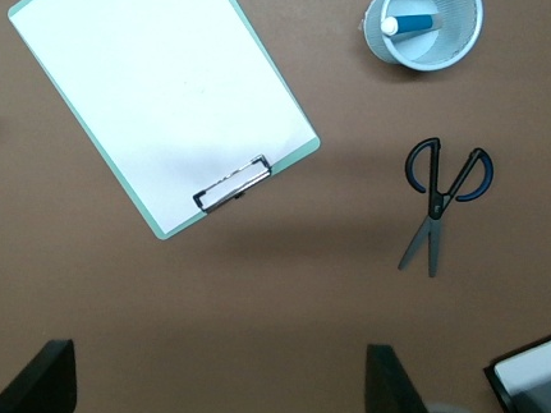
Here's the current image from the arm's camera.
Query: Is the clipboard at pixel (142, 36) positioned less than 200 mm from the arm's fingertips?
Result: Nope
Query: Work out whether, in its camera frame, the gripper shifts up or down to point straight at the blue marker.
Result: Up
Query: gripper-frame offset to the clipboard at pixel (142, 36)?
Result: 111 mm to the left; 168 mm up; 400 mm forward
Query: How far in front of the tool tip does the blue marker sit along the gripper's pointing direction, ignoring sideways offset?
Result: Approx. 273 mm
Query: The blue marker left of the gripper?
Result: Nope
